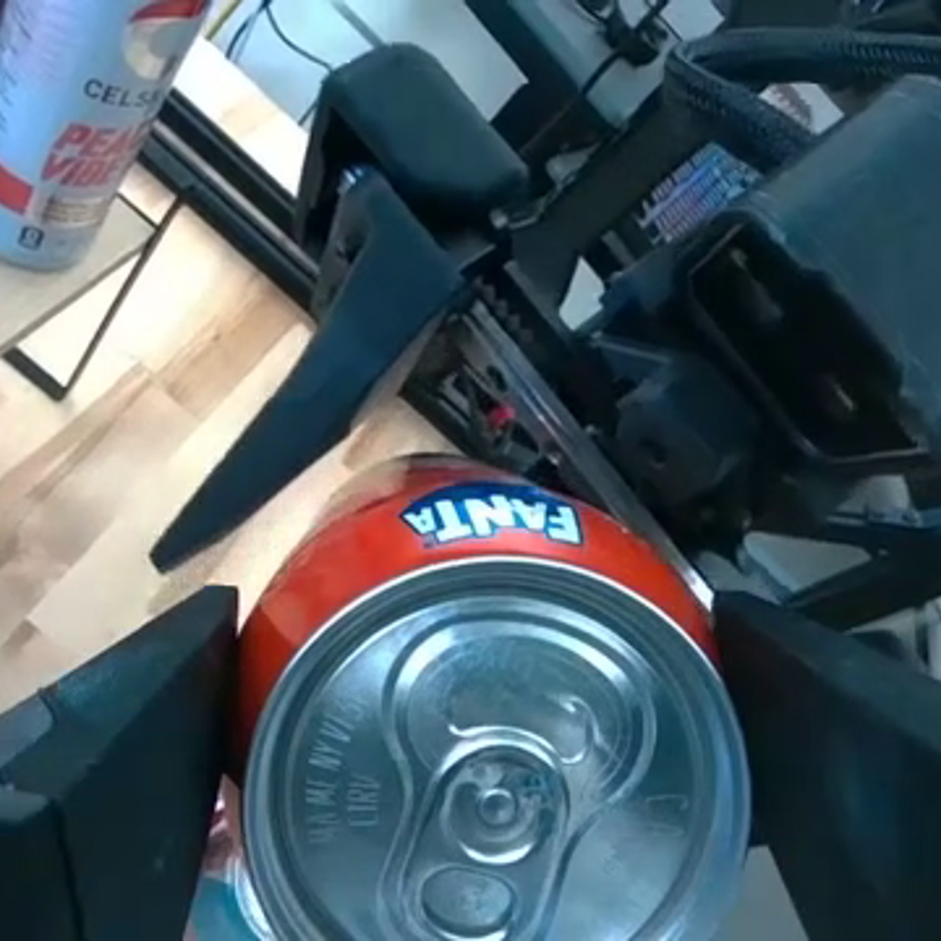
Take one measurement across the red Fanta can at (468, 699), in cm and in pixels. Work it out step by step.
Actual size ≈ 5.2 cm
Endpoints: (241, 699), (727, 699)
Size in pixels = 727 - 241 = 486 px
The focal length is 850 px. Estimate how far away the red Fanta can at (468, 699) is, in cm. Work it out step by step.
Distance from the camera = focal length * actual size / size in pixels = 850 * 5.2 / 486 = 9.1 cm
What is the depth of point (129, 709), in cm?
7.3
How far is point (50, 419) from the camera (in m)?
0.487
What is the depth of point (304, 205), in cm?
19.3
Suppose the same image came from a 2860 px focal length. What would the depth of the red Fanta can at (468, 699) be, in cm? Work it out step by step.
Distance from the camera = focal length * actual size / size in pixels = 2860 * 5.2 / 486 = 30.6 cm
